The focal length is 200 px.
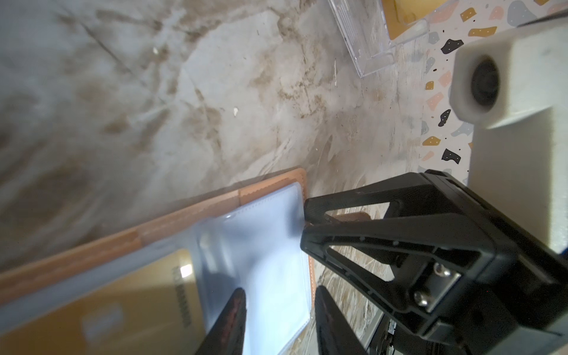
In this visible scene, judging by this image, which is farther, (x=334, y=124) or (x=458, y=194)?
(x=334, y=124)

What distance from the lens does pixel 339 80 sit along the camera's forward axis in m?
0.171

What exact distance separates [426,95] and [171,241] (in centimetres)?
71.6

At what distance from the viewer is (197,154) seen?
85 mm

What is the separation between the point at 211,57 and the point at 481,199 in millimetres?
155

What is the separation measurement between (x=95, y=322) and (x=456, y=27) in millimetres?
809

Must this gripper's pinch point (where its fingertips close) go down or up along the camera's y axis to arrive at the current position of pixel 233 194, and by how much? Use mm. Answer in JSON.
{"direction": "up", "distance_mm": 46}

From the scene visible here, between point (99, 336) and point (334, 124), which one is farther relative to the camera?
point (334, 124)

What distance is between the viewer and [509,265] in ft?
0.271

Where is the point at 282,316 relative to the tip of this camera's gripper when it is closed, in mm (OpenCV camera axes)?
(1, 31, 36)

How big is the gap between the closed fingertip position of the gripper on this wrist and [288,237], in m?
0.038

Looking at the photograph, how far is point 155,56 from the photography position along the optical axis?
0.071 metres

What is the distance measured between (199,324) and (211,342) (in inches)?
1.06

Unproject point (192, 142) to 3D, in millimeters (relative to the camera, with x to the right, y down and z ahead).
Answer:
(-37, -16, 82)

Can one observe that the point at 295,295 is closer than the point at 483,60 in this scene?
No

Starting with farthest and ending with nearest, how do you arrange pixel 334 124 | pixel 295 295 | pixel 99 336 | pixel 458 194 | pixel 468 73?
pixel 334 124 > pixel 295 295 > pixel 458 194 > pixel 468 73 > pixel 99 336

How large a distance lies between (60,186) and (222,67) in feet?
0.232

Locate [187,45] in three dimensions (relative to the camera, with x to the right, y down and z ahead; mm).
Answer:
(-37, -51, 78)

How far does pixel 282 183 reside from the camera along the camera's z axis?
126mm

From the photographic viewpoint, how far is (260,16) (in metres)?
0.104

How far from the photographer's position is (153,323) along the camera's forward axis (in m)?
0.074

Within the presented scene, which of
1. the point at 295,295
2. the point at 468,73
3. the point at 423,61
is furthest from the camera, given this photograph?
the point at 423,61

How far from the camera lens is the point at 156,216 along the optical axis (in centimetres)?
7.5

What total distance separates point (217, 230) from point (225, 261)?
0.015 metres

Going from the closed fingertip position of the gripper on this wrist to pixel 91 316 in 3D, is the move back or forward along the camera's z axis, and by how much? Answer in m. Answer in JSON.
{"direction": "back", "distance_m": 0.034}

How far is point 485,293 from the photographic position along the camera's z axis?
0.087 meters

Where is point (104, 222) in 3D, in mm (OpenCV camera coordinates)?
(-56, 11, 64)
